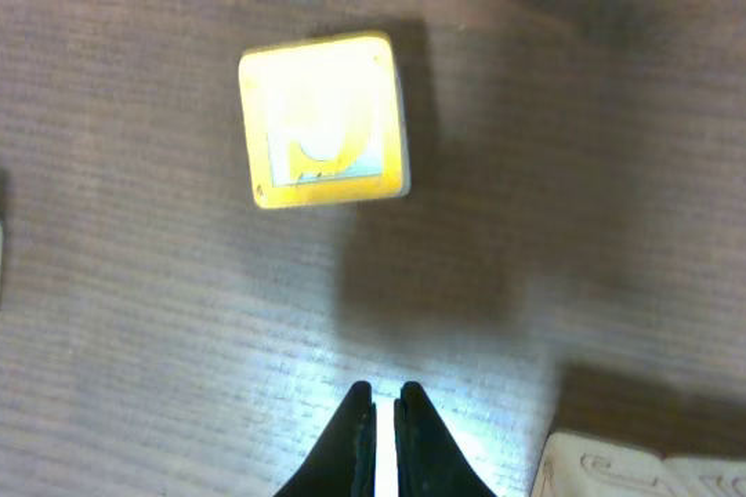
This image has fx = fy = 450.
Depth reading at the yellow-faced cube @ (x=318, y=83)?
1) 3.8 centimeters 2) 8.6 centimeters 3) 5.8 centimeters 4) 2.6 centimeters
2

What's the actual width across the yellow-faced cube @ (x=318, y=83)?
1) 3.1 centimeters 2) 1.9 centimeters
1

